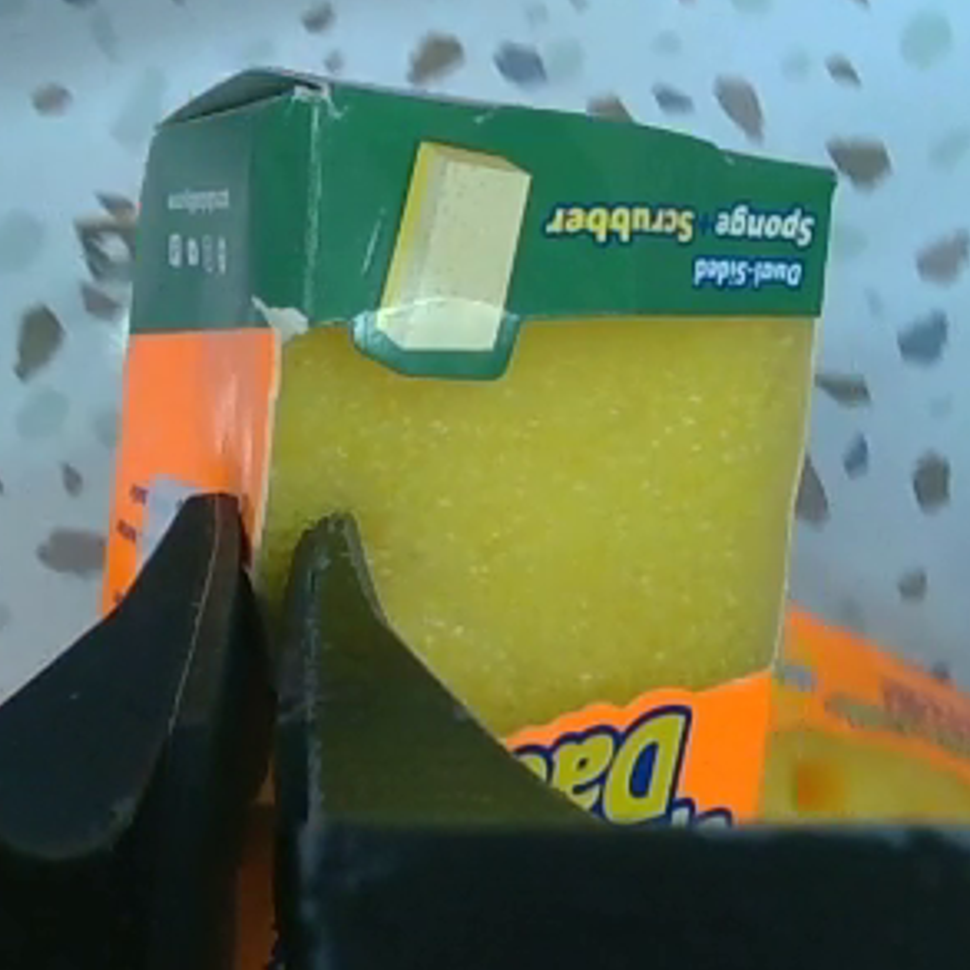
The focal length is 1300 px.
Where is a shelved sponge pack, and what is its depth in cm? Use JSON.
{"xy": [501, 332], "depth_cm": 14.2}
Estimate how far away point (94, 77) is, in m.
0.364
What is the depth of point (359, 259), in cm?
13.3
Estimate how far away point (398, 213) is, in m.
0.135
